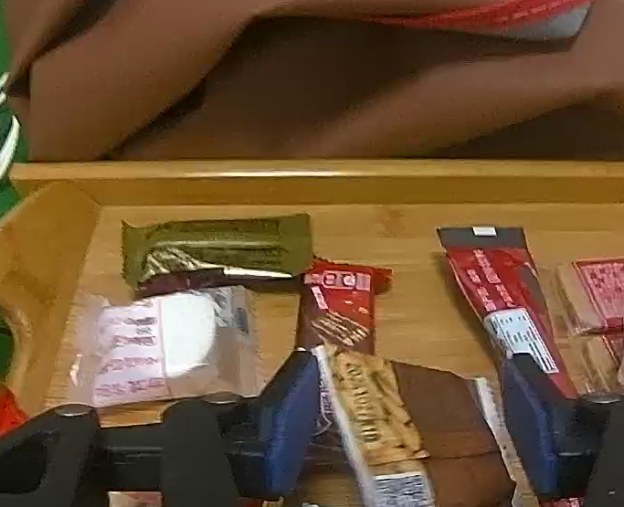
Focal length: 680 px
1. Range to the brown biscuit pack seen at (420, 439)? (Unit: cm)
17.5 centimeters
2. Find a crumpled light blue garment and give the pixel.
not in view
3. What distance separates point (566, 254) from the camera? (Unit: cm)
26.9 centimeters
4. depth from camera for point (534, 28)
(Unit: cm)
25.4 centimeters
